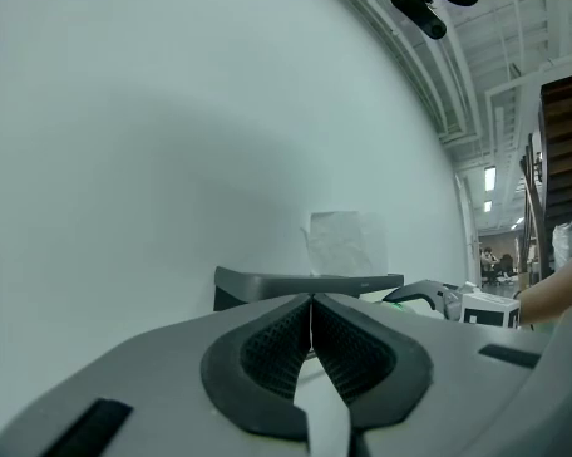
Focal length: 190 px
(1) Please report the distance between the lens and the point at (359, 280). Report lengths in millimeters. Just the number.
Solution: 205
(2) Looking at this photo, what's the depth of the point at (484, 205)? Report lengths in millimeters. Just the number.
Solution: 3379
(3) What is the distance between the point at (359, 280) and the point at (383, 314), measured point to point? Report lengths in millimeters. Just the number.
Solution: 135
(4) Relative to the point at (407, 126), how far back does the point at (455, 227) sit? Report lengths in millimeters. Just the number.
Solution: 671
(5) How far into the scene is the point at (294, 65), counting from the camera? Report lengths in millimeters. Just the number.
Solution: 309
